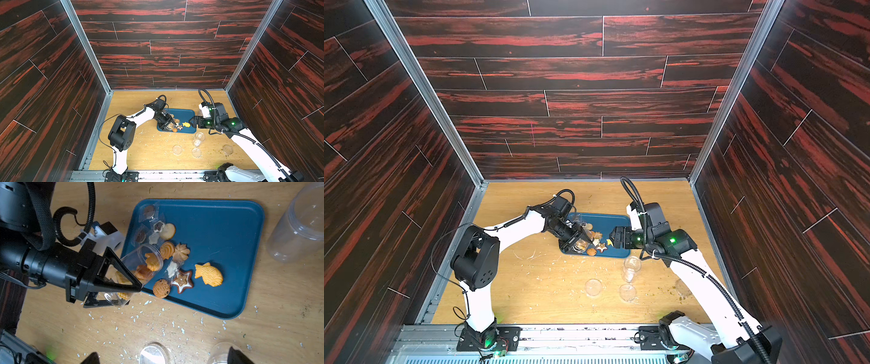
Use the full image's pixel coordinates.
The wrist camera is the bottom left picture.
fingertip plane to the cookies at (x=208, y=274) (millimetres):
195
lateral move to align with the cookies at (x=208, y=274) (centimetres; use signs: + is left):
-9
